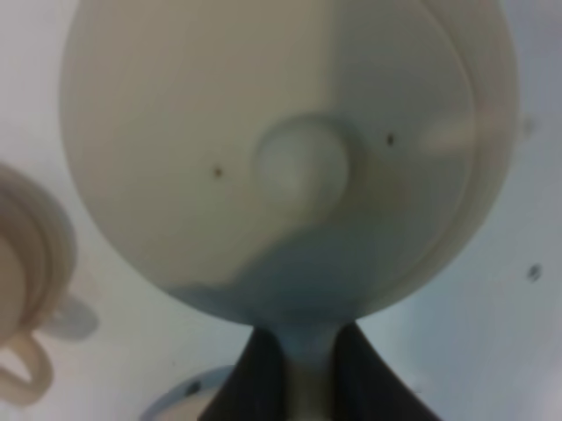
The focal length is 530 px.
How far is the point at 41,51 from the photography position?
0.186 meters

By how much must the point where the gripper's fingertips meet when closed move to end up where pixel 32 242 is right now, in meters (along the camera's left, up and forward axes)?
(0.089, 0.019, 0.065)

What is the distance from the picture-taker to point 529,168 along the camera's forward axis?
0.223 m

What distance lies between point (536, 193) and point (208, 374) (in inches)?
6.17

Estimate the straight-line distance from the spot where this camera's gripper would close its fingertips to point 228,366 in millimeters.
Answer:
113

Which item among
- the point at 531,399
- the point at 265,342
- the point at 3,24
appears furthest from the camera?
the point at 531,399

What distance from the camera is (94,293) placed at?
206mm

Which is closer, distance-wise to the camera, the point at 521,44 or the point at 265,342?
the point at 265,342

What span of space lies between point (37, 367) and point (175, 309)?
0.056 m

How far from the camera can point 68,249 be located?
0.195 meters

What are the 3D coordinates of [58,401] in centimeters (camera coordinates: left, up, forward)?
(8.9, -7.5, 21.4)

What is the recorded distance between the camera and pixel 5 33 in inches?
7.19

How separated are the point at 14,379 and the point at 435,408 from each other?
0.177 m

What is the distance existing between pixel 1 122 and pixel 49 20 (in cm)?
3.9

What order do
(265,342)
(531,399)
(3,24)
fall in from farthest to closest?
(531,399), (3,24), (265,342)

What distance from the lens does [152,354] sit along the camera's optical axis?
21.7 cm

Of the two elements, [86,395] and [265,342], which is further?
[86,395]

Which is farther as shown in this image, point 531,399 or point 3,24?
point 531,399

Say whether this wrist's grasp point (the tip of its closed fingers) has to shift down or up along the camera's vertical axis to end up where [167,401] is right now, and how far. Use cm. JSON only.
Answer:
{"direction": "down", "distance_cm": 4.9}

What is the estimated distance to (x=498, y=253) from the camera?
23.0 centimetres

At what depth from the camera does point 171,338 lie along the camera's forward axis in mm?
217

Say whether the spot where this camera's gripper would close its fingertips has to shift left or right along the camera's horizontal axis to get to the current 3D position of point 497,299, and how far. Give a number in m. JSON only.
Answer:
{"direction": "right", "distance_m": 0.091}

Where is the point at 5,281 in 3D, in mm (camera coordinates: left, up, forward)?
(89, -23, 174)

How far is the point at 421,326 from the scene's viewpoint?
0.233 m

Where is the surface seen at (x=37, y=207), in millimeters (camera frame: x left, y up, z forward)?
(86, 1, 190)

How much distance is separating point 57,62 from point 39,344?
0.346 ft
